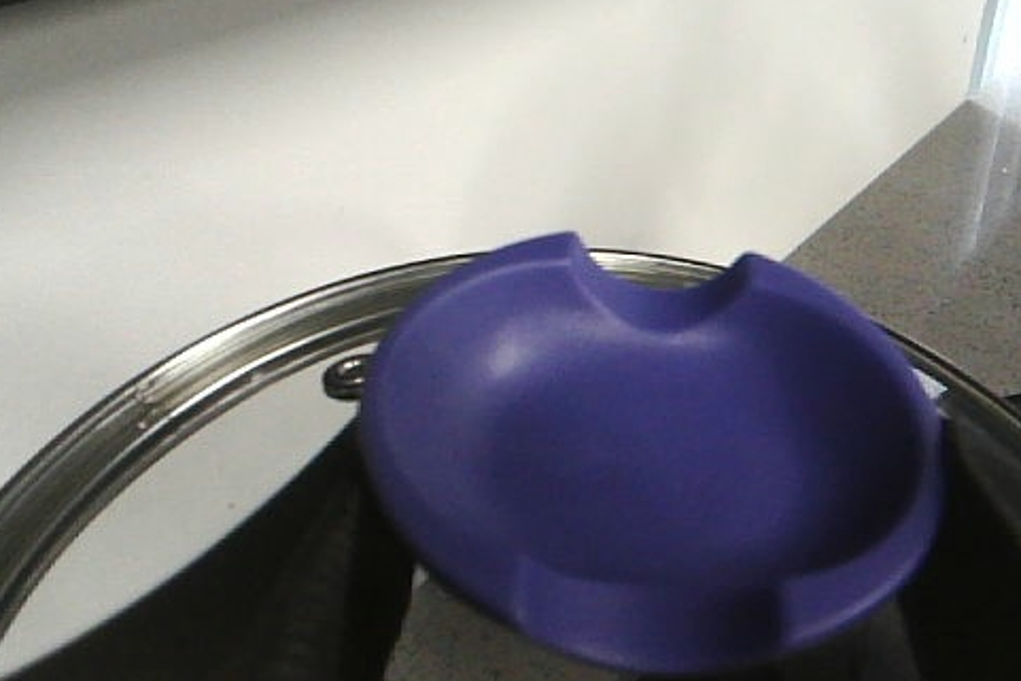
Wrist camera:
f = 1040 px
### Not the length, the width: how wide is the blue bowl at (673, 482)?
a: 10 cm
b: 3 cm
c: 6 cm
c: 6 cm

